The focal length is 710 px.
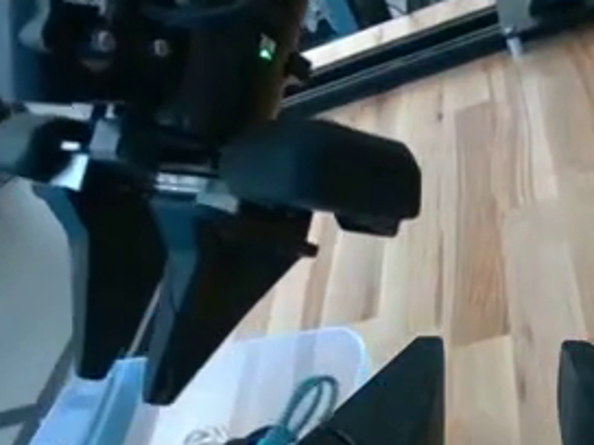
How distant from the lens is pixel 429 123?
25.64 inches

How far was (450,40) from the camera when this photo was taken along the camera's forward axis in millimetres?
746

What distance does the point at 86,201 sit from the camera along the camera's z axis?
0.968 ft

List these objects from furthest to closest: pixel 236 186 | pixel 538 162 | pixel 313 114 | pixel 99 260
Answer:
pixel 313 114 → pixel 538 162 → pixel 99 260 → pixel 236 186

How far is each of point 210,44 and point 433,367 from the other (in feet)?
0.62

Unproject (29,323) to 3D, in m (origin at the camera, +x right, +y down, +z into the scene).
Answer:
(-0.921, 0.364, 2.713)

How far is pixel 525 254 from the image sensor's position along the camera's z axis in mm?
451

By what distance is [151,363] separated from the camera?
0.874ft

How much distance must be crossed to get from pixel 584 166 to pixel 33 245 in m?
3.04

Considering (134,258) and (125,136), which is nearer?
(125,136)

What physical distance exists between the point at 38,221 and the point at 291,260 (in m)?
3.33

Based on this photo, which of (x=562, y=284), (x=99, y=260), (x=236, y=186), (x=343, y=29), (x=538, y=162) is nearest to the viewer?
(x=236, y=186)

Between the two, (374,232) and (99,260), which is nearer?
(374,232)

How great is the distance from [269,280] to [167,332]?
0.138 feet

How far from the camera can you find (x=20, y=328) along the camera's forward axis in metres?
2.71

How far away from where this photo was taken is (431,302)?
0.46 m

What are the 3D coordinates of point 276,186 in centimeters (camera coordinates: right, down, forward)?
(-0.5, -1.1, 21.7)

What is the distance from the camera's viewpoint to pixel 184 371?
0.27 metres

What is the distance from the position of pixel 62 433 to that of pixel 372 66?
507 millimetres

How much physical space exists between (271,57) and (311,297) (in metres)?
0.28

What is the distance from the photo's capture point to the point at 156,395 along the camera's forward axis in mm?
267

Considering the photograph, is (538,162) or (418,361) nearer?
(418,361)

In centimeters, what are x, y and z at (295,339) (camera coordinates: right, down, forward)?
(0.1, 6.1, 37.5)
